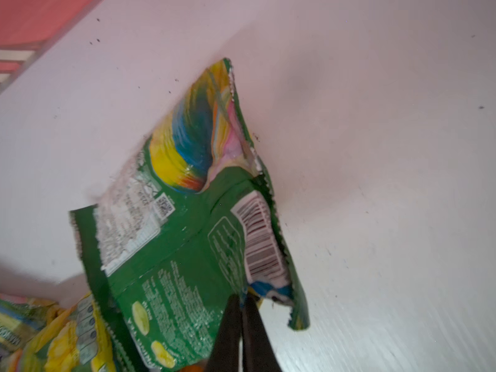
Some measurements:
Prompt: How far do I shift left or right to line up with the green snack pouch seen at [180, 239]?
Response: Left: 3.8cm

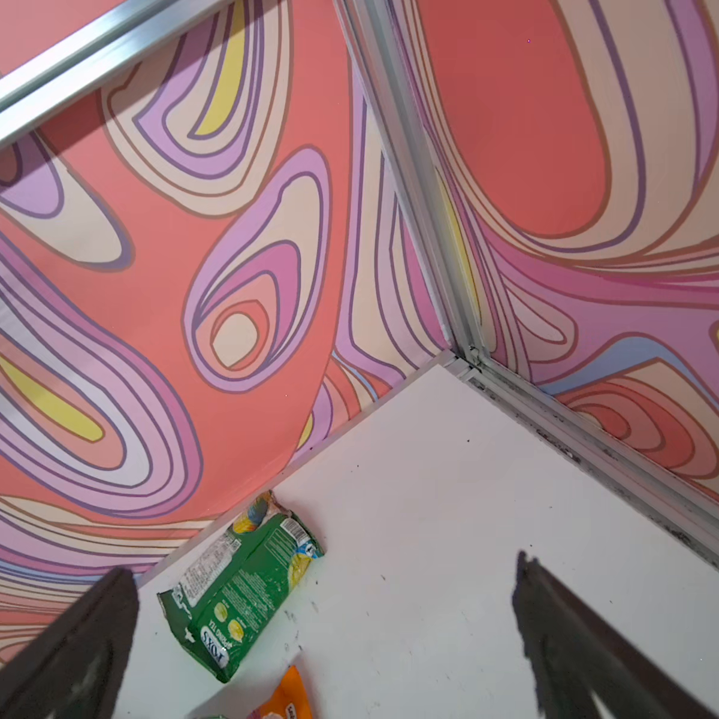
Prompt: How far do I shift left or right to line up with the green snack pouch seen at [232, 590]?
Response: Left: 9.6cm

